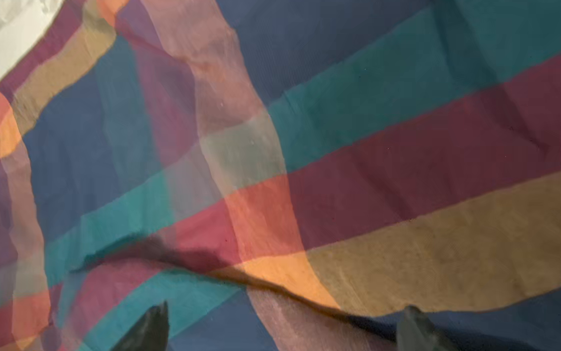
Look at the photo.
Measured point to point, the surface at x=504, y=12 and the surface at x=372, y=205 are 3.1in apart.
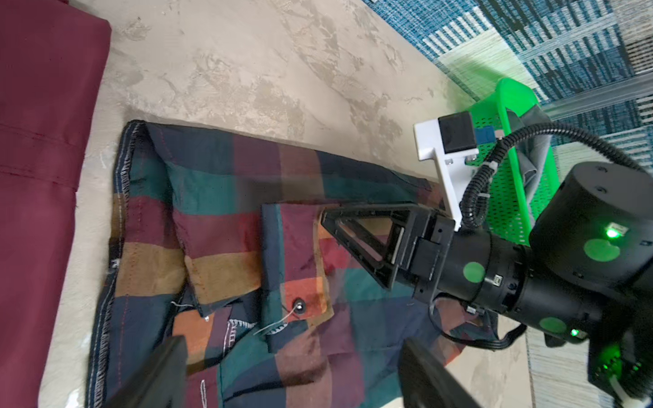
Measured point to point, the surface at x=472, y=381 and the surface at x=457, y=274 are 16.2in apart.
